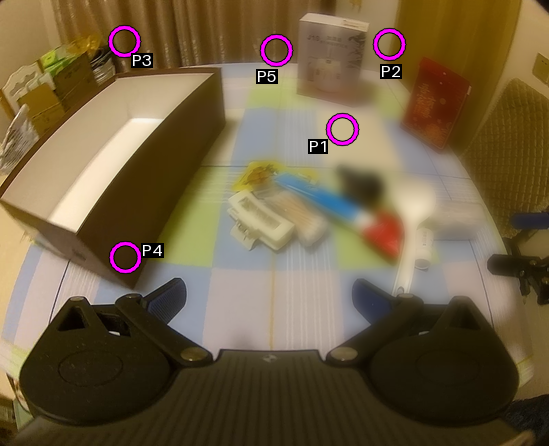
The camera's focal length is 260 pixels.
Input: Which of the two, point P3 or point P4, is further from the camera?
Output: Point P3.
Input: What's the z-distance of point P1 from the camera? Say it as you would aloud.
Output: Forty-five centimetres.
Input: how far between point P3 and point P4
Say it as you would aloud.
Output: One hundred sixty-eight centimetres.
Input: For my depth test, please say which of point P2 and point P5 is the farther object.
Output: Point P5.
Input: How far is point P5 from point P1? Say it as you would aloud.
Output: One hundred twenty-six centimetres.
